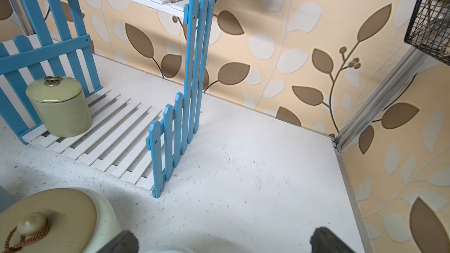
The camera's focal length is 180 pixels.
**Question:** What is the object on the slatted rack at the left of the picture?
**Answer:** It is a lidded canister.

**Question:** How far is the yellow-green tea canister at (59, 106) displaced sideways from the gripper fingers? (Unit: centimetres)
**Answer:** Probably 29.4 centimetres to the left.

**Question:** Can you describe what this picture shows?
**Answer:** A white surface holds a small shelf with picket-fence sides and a lidded container on it, with another lidded container in the lower left and leaf-patterned walls behind.

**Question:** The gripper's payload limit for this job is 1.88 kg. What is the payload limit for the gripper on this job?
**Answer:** 1.88 kg

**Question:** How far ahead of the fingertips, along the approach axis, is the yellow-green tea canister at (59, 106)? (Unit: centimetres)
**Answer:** The yellow-green tea canister at (59, 106) is 24.9 centimetres ahead.

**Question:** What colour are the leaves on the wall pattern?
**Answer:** Some of the leaves are brown and others are whitish.

